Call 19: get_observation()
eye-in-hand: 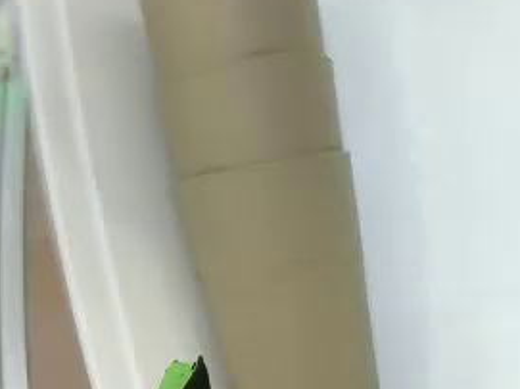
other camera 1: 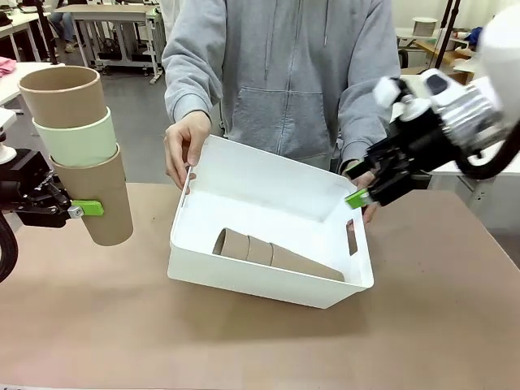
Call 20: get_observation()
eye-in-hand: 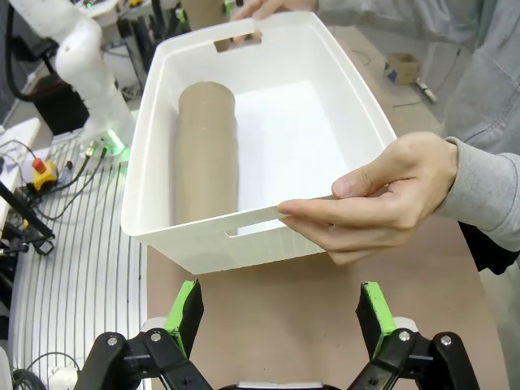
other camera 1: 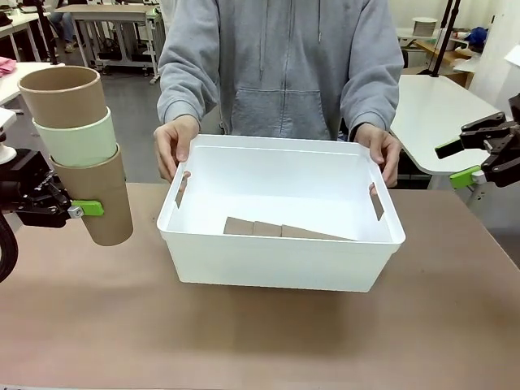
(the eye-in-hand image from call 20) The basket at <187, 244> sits 27.0 centimeters from the camera.
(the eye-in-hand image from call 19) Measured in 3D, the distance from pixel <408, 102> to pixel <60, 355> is 26.9 centimeters.
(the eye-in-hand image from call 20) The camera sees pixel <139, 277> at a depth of 61.6 centimeters.
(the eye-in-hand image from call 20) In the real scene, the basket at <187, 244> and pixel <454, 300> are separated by 44.1 centimeters, point to point.
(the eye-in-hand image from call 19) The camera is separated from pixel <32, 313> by 44.0 centimeters.
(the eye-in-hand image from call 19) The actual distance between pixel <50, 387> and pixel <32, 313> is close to 5.2 centimeters.
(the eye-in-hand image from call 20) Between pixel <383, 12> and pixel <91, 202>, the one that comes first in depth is pixel <383, 12>.
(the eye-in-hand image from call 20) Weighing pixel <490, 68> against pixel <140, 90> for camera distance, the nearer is pixel <490, 68>.
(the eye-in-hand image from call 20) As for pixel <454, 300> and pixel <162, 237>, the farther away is pixel <454, 300>.
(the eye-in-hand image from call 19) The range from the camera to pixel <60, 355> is 42.6 centimeters.
